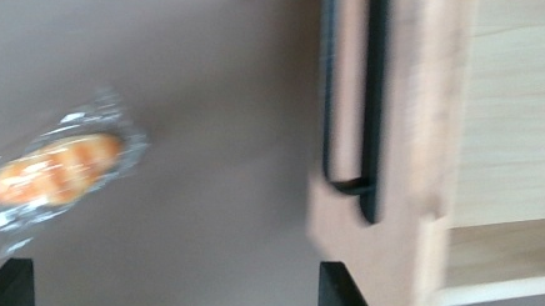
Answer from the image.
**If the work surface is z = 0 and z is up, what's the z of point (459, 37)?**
29.1 centimetres

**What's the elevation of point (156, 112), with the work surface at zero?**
0.0 centimetres

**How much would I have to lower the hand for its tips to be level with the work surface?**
34.1 centimetres

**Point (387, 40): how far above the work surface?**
23.8 centimetres

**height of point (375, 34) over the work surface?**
23.3 centimetres

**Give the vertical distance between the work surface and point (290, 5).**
0.0 centimetres

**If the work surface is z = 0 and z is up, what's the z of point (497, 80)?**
15.5 centimetres

